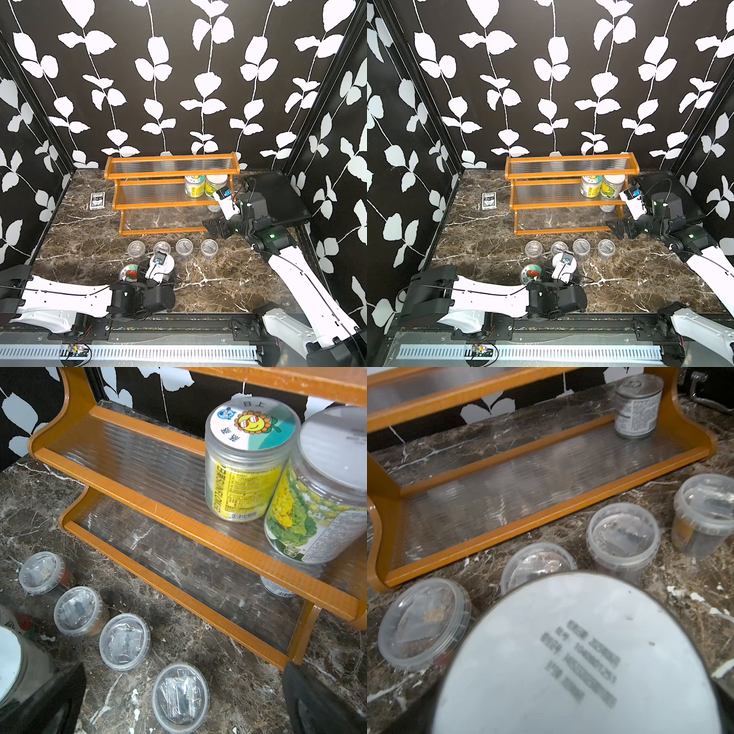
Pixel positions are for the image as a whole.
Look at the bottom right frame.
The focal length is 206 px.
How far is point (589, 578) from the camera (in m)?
0.089
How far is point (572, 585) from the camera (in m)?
0.087
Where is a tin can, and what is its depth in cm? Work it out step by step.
Position in the image: (638, 405)
Endpoints: (613, 402), (658, 409)
Apparent size = √((658 - 613)² + (409 - 402)²) = 46 px
Real size ≈ 7.4 cm
Distance = focal length × real size / apparent size = 206 × 7.4 / 46 = 33.1 cm
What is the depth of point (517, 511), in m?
0.318
